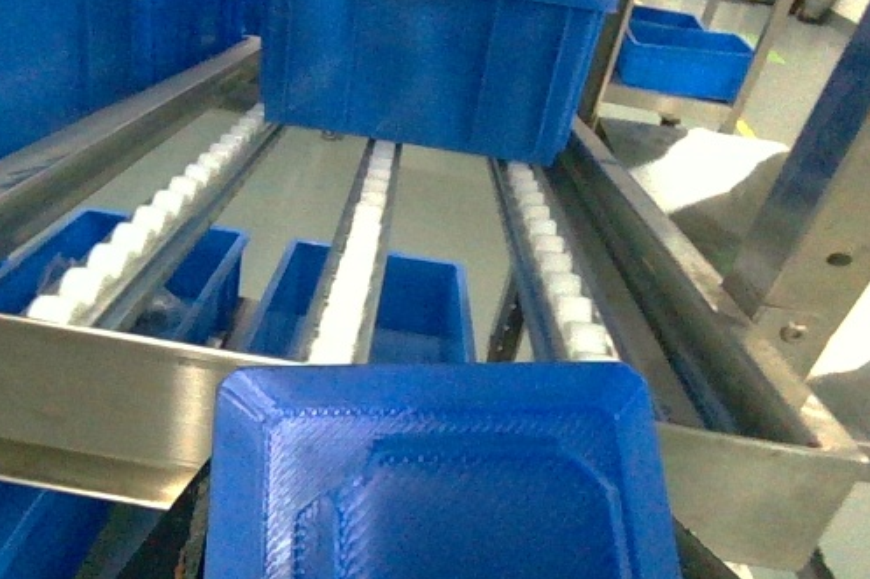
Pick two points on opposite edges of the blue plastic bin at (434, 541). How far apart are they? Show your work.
Physical span: about 4.5 cm
Endpoints: (207, 541), (673, 541)
Span in pixels = 673 - 207 = 466 px
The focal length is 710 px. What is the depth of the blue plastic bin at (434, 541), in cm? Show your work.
Depth = focal length * physical span / span in pixels = 710 * 4.5 / 466 = 6.9 cm
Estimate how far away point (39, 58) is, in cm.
56.3
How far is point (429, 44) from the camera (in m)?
0.70
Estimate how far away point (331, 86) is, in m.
0.73
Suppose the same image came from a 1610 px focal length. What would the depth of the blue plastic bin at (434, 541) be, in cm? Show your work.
Depth = focal length * physical span / span in pixels = 1610 * 4.5 / 466 = 15.5 cm
